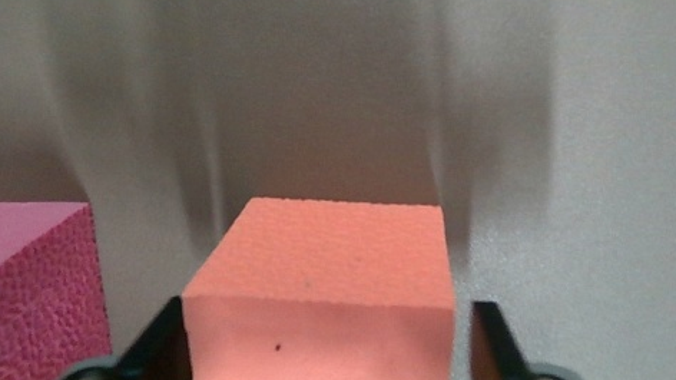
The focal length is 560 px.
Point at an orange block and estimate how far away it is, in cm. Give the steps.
Location: (318, 309)
Edge pixels: (188, 331), (453, 331)
Size in the image = 453 − 188 = 265 px
Real size ≈ 5.6 cm
Depth = focal length × real size / size in the image = 560 × 5.6 / 265 = 11.8 cm
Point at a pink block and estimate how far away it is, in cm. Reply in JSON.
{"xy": [3, 276], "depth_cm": 14.1}
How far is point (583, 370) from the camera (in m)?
0.182
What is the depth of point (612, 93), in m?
0.161
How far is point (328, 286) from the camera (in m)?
0.122
